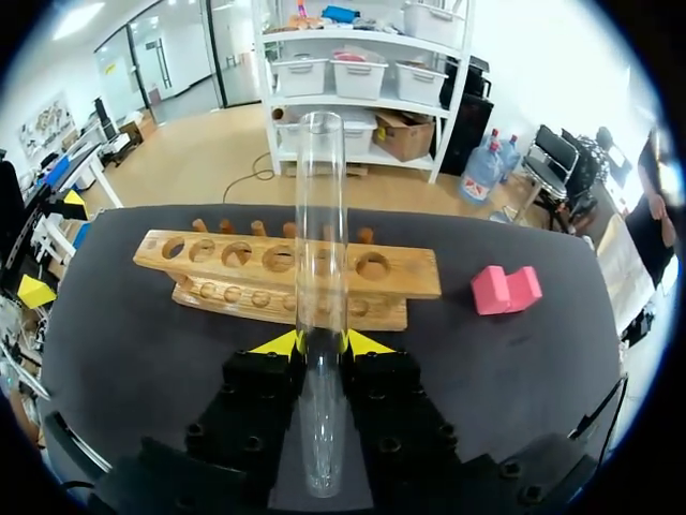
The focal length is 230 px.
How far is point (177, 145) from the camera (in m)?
2.05
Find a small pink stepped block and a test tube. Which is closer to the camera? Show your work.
Small pink stepped block: at (498, 292), depth ≈ 17.6 cm
Test tube: at (319, 182), depth ≈ 9.9 cm
Comparison: 9.9 < 17.6
Closer: test tube
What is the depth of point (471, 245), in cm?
25.7
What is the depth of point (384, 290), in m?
0.13
